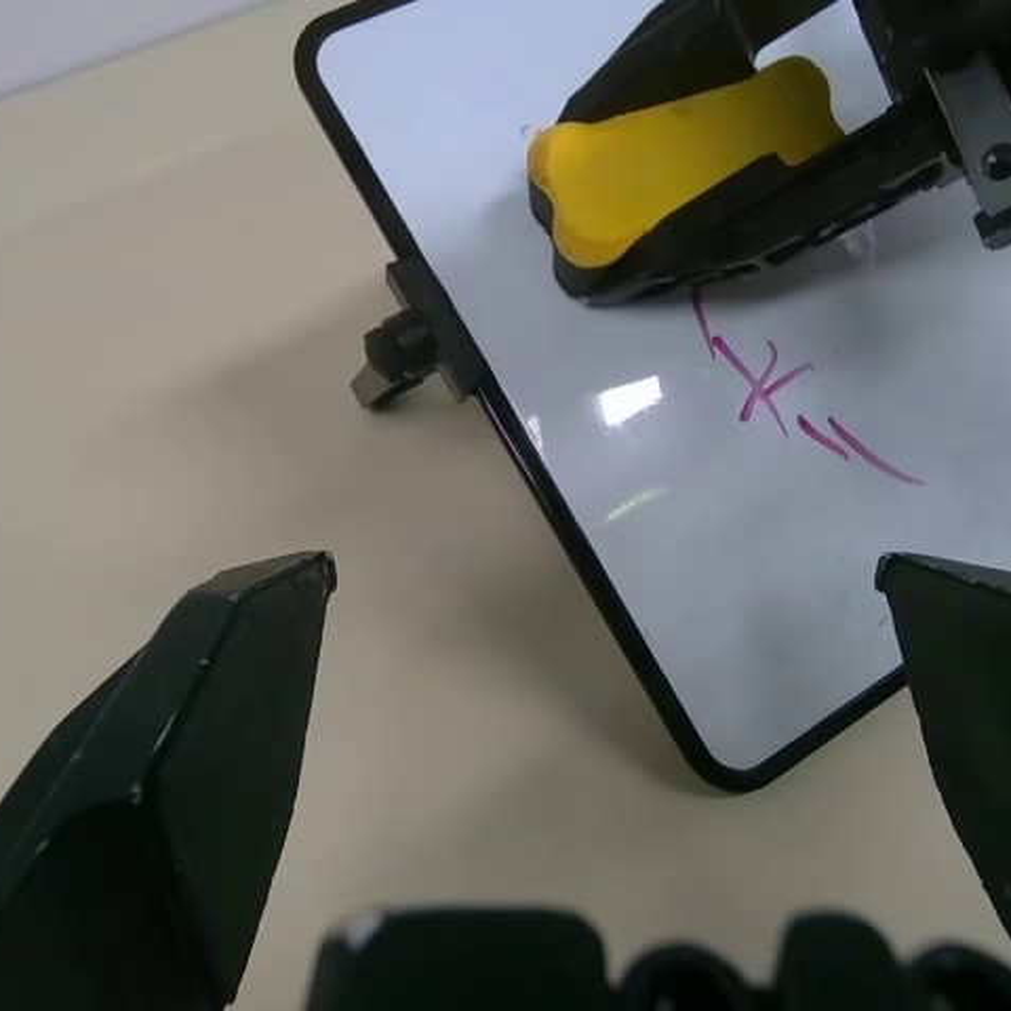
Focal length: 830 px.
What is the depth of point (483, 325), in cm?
18.1
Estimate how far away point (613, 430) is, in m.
0.183
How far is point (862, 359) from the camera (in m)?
0.195
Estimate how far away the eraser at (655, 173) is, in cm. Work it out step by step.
True size ≈ 6.1 cm
Edges: (550, 204), (835, 121)
Size in pixels = √((835 - 550)² + (204 - 121)²) = 297 px
Distance from the camera = focal length × true size / size in pixels = 830 × 6.1 / 297 = 17.0 cm
